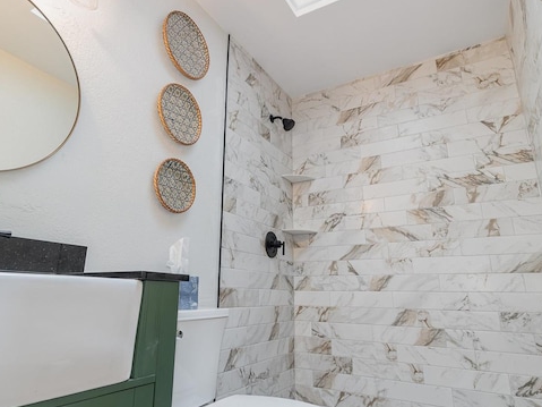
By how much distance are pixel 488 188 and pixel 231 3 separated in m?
1.78

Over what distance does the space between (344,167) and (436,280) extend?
0.92 meters

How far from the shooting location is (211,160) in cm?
192

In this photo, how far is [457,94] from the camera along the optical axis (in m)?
2.35

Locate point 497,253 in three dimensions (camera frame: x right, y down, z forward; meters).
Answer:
(1.21, 0.27, 2.05)

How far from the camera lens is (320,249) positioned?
2.53m

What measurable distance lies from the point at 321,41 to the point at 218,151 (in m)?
1.02

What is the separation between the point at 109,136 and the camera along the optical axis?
1.36 metres

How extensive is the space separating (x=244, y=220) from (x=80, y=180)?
3.43 ft

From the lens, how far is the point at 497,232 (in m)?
2.07

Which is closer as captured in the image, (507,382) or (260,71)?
(507,382)

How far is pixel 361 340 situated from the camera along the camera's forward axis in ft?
7.44

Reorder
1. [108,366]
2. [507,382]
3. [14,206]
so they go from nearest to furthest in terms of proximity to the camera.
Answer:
[108,366], [14,206], [507,382]

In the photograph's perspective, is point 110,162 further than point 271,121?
No

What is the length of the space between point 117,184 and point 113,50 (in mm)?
552

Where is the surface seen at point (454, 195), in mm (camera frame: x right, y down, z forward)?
(1075, -50, 2218)

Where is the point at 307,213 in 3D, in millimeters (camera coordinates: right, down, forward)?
(255, 71, 2650)

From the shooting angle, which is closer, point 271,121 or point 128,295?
point 128,295

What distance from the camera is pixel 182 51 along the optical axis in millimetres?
1790

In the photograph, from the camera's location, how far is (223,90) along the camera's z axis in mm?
2098

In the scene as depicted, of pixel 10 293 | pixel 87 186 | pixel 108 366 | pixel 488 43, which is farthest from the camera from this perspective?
pixel 488 43

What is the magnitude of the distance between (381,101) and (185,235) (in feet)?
5.61

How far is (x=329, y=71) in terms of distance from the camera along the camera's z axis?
262 cm
